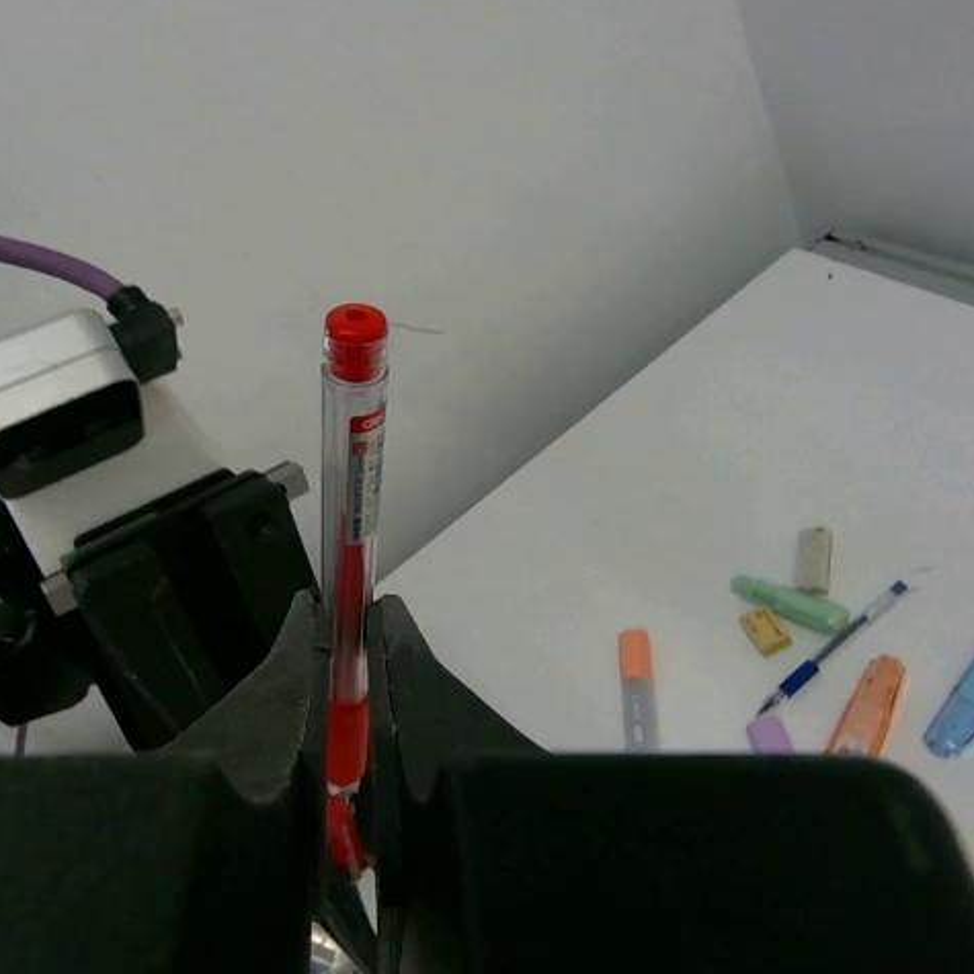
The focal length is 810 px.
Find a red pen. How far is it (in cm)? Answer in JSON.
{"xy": [355, 374], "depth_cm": 10.7}
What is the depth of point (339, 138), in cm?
70.6
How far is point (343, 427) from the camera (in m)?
0.114
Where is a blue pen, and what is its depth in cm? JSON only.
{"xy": [806, 671], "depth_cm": 55.5}
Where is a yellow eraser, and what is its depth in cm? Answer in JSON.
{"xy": [759, 624], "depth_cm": 58.7}
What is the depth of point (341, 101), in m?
0.692
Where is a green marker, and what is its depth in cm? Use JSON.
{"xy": [815, 614], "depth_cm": 56.6}
